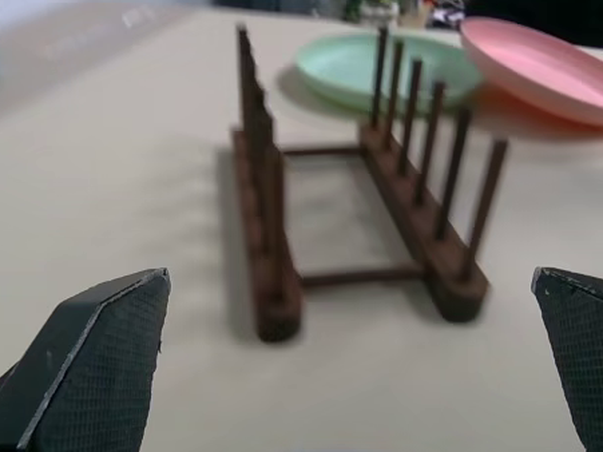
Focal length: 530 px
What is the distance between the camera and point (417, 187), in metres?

0.321 m

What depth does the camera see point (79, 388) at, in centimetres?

6.7 cm

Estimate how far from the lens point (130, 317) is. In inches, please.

3.3 in

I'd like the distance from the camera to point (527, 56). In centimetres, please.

57.6 cm

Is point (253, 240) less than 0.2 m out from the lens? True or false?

false

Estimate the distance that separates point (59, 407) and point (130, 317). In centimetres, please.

2.3 cm

